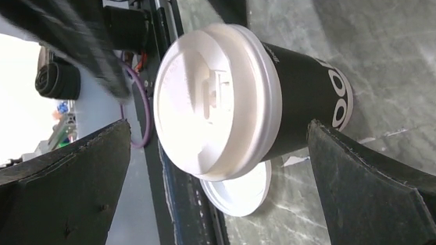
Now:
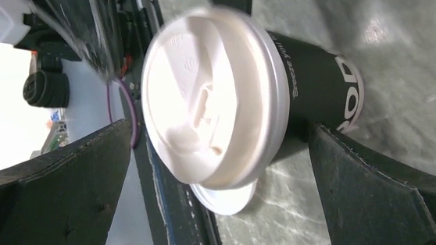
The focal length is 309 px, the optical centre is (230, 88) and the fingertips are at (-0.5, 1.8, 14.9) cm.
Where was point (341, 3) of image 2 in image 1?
[364, 17]
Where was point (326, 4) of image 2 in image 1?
[348, 17]
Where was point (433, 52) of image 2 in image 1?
out of view
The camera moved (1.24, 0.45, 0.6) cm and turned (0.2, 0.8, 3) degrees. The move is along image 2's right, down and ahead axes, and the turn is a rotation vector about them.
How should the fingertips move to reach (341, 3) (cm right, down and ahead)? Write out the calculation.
In image 1: (364, 17)
Lens distortion: small, but the point shifts too little to triangulate reliably
Depth ≈ 21.3 cm
Right of the camera = (x - centre x) · depth / focal length = (341 - 230) · 21.3 / 309 = 7.7 cm
Down from the camera = (y - centre y) · depth / focal length = (3 - 88) · 21.3 / 309 = -5.9 cm
From the fingertips = (right, down, depth) - fingertips = (7.7, -5.9, 21.3) - (-0.5, 1.8, 14.9) = (8.2, -7.7, 6.4) cm
Between the fingers? no
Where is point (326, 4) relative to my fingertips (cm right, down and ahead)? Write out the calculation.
In image 1: (348, 17)
Lens distortion: small, but the point shifts too little to triangulate reliably
Depth ≈ 22.2 cm
Right of the camera = (x - centre x) · depth / focal length = (326 - 230) · 22.2 / 309 = 6.9 cm
Down from the camera = (y - centre y) · depth / focal length = (4 - 88) · 22.2 / 309 = -6.0 cm
From the fingertips = (right, down, depth) - fingertips = (6.9, -6.0, 22.2) - (-0.5, 1.8, 14.9) = (7.4, -7.8, 7.3) cm
Between the fingers? no
